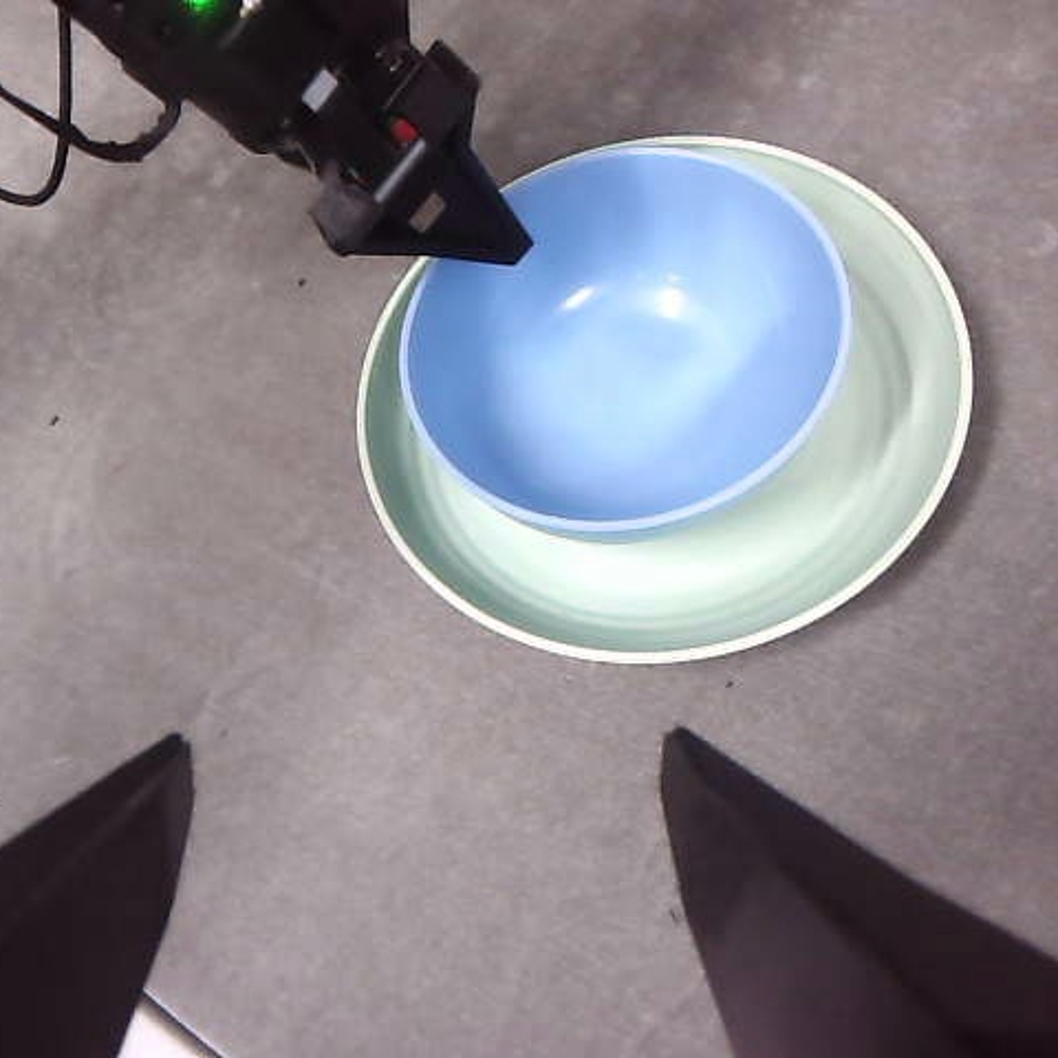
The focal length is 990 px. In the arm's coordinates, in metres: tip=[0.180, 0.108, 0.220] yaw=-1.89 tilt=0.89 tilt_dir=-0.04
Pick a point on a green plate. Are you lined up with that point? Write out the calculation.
Green plate: at (743, 574)
Spot straight below the gripper: (634, 925)
Error right in the picture ≈ 0.045 m
Error up in the picture ≈ 0.104 m
Picture right, in the arm's axes = (cos(yaw), sin(yaw)) = (cos(-1.89), sin(-1.89)) = (-0.314, -0.949)
Picture up, in the arm's axes = (-sin(yaw), cos(yaw)) = (0.949, -0.314)
Move = error right * picture right + error up * picture up = 0.045 * (-0.314, -0.949) + 0.104 * (0.949, -0.314) = (0.085, -0.075) m
Target = tip + move = (0.180, 0.108) + (0.085, -0.075) = (0.265, 0.033) m
Length of the move = sqrt(0.085^2 + (-0.075)^2) = 0.113 m
Lined up (within 0.02 m)? 0.113 >= 0.02, so no
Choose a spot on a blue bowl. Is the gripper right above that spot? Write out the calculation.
Blue bowl: at (616, 384)
Spot straight below the gripper: (634, 925)
Error right in the picture ≈ 0.010 m
Error up in the picture ≈ 0.182 m
Picture right, in the arm's axes = (cos(yaw), sin(yaw)) = (cos(-1.89), sin(-1.89)) = (-0.314, -0.949)
Picture up, in the arm's axes = (-sin(yaw), cos(yaw)) = (0.949, -0.314)
Move = error right * picture right + error up * picture up = 0.010 * (-0.314, -0.949) + 0.182 * (0.949, -0.314) = (0.170, -0.067) m
Target = tip + move = (0.180, 0.108) + (0.170, -0.067) = (0.350, 0.041) m
Length of the move = sqrt(0.170^2 + (-0.067)^2) = 0.183 m
Lined up (within 0.02 m)? 0.183 >= 0.02, so no
